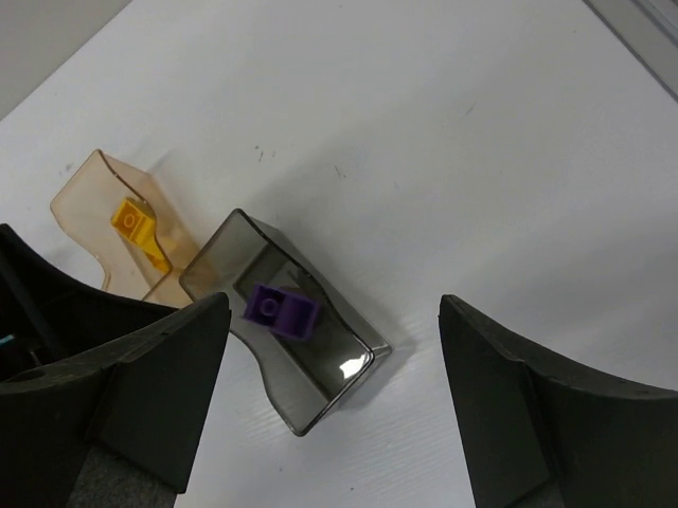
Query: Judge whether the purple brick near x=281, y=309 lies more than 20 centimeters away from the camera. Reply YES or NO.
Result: YES
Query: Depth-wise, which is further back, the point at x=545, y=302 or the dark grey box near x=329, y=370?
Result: The dark grey box near x=329, y=370
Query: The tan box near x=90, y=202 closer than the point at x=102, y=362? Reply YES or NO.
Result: NO
